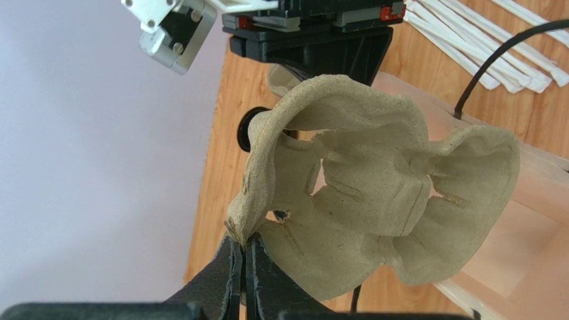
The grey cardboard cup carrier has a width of 0.089 m.
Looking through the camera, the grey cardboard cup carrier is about 0.163 m away.
